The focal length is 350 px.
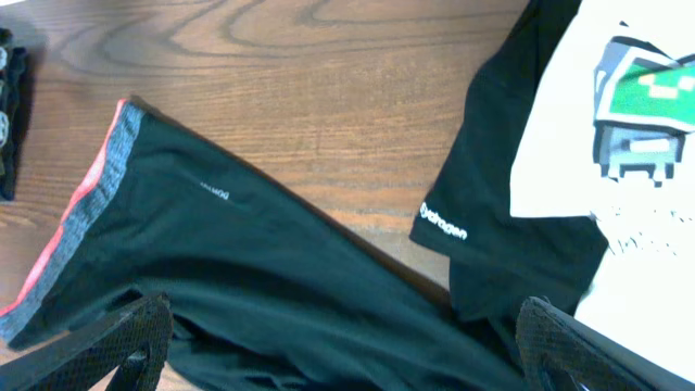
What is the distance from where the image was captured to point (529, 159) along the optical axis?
0.999 feet

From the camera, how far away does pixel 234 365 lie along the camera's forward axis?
374 mm

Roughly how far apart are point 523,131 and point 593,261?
120 millimetres

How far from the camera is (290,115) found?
397 mm

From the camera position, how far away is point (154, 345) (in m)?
0.087

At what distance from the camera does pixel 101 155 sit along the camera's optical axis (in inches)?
17.99

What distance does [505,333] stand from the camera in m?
0.311

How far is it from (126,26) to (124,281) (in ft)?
1.123

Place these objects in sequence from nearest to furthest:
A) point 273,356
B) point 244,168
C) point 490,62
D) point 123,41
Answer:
point 490,62 → point 273,356 → point 244,168 → point 123,41

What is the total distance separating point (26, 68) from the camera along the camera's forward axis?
52.8 centimetres

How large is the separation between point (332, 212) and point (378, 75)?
6.00 inches

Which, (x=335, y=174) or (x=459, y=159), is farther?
(x=335, y=174)

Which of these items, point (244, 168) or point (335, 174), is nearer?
point (335, 174)

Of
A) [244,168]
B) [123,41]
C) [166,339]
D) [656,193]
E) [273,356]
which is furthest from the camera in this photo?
[123,41]

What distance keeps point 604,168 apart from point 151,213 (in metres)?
0.474

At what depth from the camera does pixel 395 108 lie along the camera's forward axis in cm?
36.4

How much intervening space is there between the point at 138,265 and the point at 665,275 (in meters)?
0.522

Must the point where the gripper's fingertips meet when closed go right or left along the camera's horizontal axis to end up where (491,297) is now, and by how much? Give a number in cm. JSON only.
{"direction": "right", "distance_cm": 13.1}

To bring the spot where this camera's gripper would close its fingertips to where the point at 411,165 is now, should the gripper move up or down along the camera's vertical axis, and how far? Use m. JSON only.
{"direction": "up", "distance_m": 0.063}

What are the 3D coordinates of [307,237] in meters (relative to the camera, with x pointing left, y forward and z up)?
(0.039, 0.376, -0.046)

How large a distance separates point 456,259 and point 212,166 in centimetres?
29.0

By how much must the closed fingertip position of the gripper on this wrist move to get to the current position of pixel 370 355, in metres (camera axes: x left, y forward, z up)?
(-0.026, 0.249, -0.123)

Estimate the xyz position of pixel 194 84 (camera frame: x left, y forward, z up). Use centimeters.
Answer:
(18.6, 43.8, 13.7)

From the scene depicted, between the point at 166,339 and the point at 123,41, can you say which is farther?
the point at 123,41

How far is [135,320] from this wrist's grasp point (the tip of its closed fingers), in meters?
0.050

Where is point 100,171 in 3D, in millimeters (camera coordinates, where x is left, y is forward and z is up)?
(318, 455, 30)

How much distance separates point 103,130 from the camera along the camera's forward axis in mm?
475
